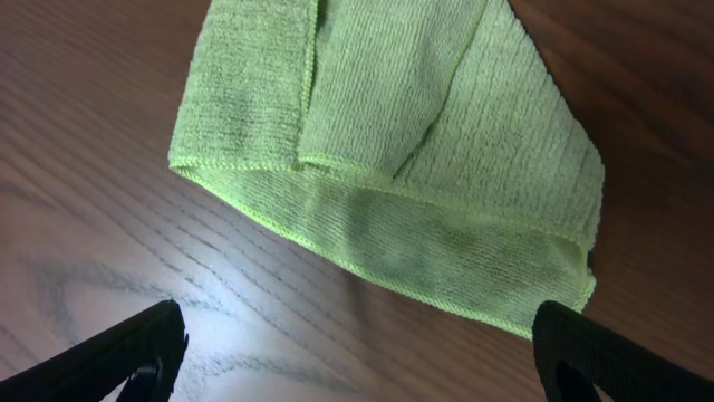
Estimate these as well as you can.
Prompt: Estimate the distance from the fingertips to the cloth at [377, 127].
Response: Approximately 87 mm.

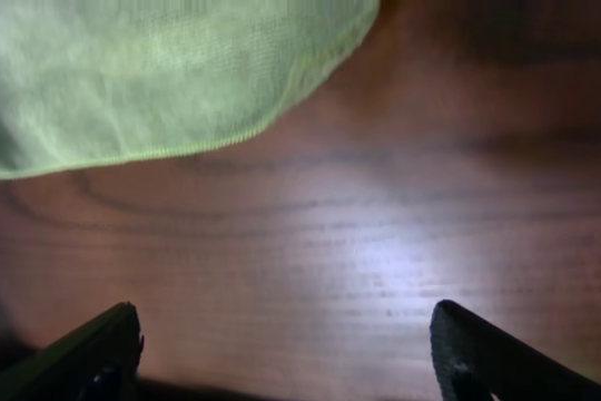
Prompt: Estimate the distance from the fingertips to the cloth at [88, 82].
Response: Approximately 176 mm.

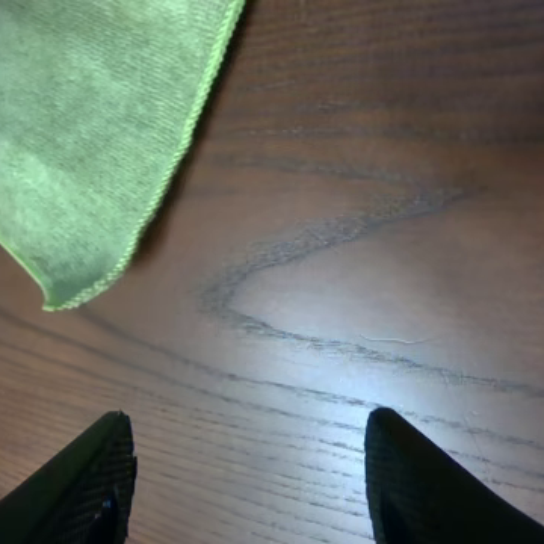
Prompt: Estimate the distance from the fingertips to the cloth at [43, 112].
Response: Approximately 198 mm.

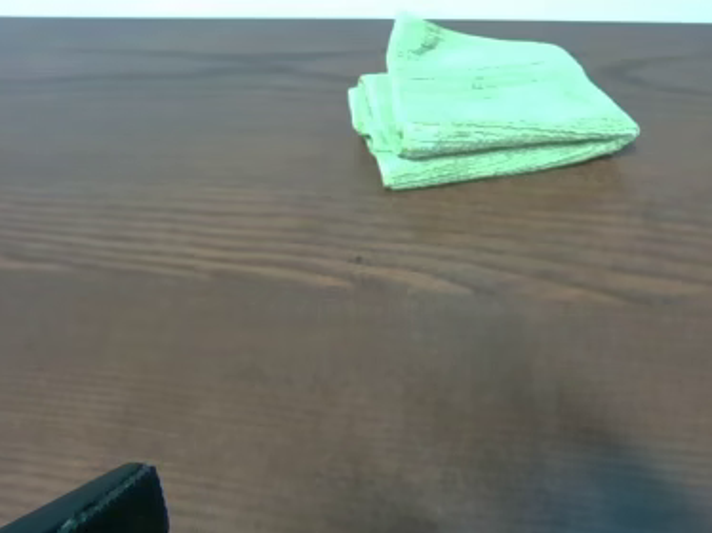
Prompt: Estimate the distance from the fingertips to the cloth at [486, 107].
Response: Approximately 314 mm.

